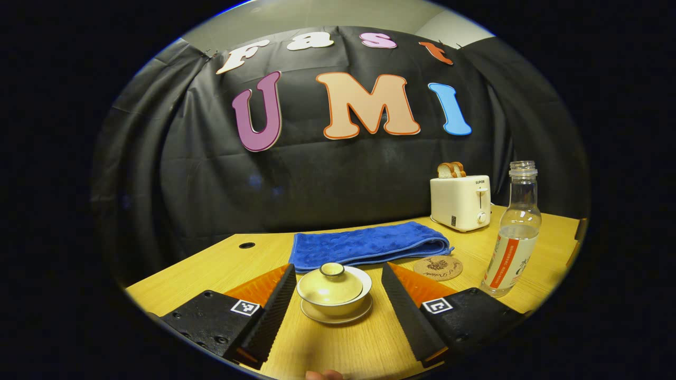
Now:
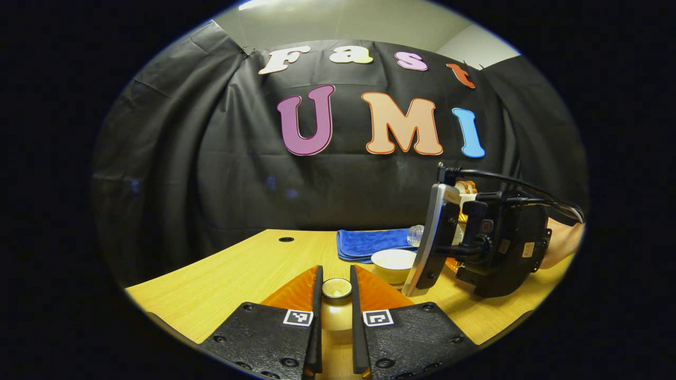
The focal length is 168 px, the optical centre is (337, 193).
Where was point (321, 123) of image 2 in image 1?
[270, 112]
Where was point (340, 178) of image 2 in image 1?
[300, 171]
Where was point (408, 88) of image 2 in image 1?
[373, 66]
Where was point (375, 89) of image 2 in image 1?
[334, 70]
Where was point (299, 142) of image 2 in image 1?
[253, 137]
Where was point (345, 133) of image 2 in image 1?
[300, 121]
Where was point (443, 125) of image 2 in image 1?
[418, 102]
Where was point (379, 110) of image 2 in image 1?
[338, 89]
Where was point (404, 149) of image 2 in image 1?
[372, 130]
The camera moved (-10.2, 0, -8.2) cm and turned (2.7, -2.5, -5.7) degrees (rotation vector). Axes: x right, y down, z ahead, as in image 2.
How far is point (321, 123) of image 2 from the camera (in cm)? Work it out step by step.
Same point in image 1: (270, 112)
Lens distortion: too large to triangulate
Depth by eye ≈ 54.9 cm
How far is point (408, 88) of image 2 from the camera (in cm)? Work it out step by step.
Same point in image 1: (373, 66)
Lens distortion: too large to triangulate
Depth by eye ≈ 59.5 cm
